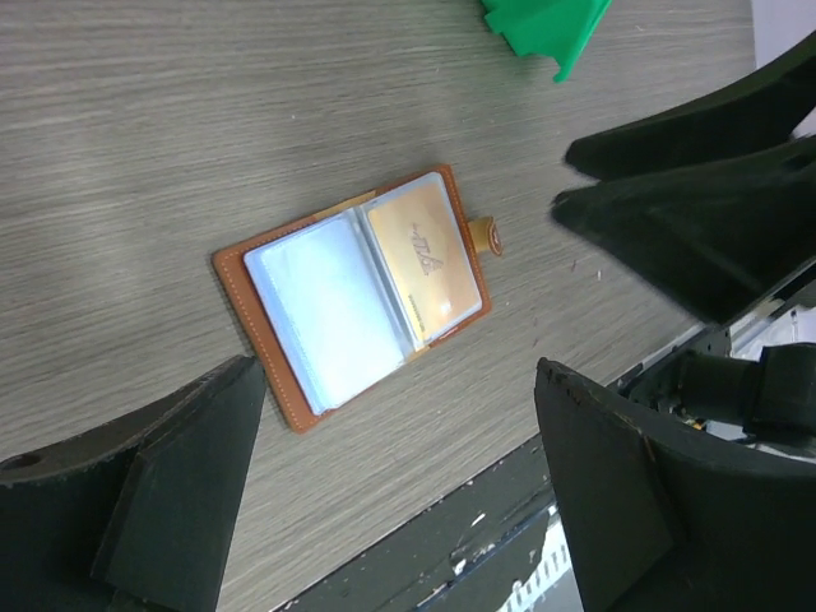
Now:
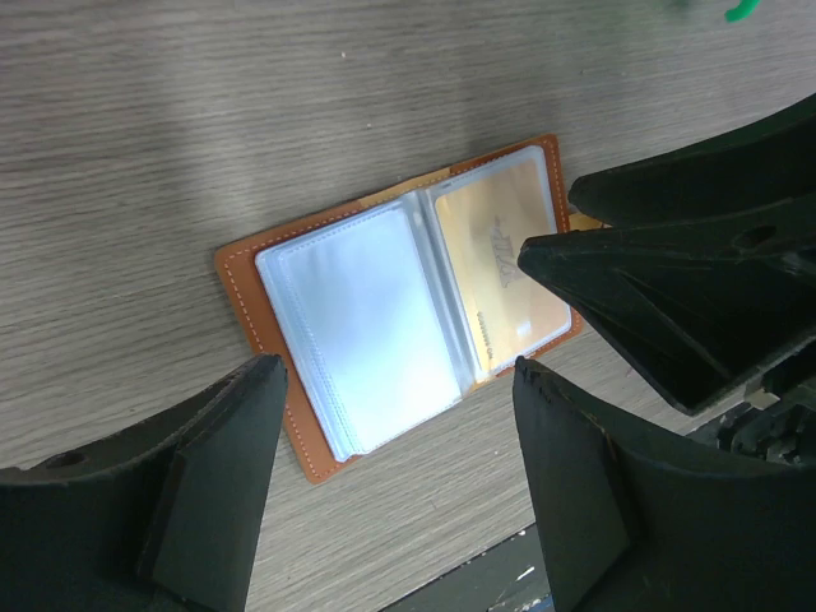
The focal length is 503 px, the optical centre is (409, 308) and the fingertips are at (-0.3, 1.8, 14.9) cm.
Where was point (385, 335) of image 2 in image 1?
[342, 314]
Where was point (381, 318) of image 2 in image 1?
[339, 302]
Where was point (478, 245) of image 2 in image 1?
[403, 244]
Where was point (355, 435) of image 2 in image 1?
[326, 394]
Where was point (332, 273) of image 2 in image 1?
[300, 269]
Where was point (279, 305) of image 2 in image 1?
[264, 293]
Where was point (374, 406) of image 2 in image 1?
[339, 369]
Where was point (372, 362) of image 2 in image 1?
[335, 336]
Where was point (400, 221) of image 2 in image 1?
[345, 228]
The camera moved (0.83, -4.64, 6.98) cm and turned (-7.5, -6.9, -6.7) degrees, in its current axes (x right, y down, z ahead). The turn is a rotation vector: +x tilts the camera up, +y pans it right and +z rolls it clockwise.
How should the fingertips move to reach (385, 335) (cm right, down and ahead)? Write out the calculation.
Match in image 1: (342, 314)
Lens distortion: small
Without the rotation = (342, 314) rotated by (7.5, 6.9, 6.7) degrees = (406, 244)
Disparity in y = 244 - 335 = -91 px
Pixels from centre = 244 - 308 = -64 px
Depth = (focal length * move down - pixels from centre * move ahead) / disparity = (503 * (-4.64) - (-64) * 6.98) / (-91) = (-2333.92 - (-446.72)) / (-91) = -1887.2 / (-91) = 20.7 cm
Right of the camera = (x - centre x) * depth / focal length = (385 - 409) * 20.7 / 503 = -1.0 cm
Down from the camera = (y - centre y) * depth / focal length = (335 - 308) * 20.7 / 503 = 1.1 cm
Offset = (right, down, depth) - fingertips = (-1.0, 1.1, 20.7) - (-0.3, 1.8, 14.9) = (-0.7, -0.7, 5.8) cm
Between the fingers? no
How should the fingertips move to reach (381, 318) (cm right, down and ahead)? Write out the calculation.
Match in image 1: (339, 302)
Lens distortion: small
Without the rotation = (339, 302) rotated by (7.5, 6.9, 6.7) degrees = (405, 231)
Disparity in y = 231 - 318 = -87 px
Pixels from centre = 231 - 308 = -77 px
Depth = (focal length * move down - pixels from centre * move ahead) / disparity = (503 * (-4.64) - (-77) * 6.98) / (-87) = (-2333.92 - (-537.46)) / (-87) = -1796.46 / (-87) = 20.6 cm
Right of the camera = (x - centre x) * depth / focal length = (381 - 409) * 20.6 / 503 = -1.1 cm
Down from the camera = (y - centre y) * depth / focal length = (318 - 308) * 20.6 / 503 = 0.4 cm
Offset = (right, down, depth) - fingertips = (-1.1, 0.4, 20.6) - (-0.3, 1.8, 14.9) = (-0.8, -1.4, 5.7) cm
Between the fingers? no
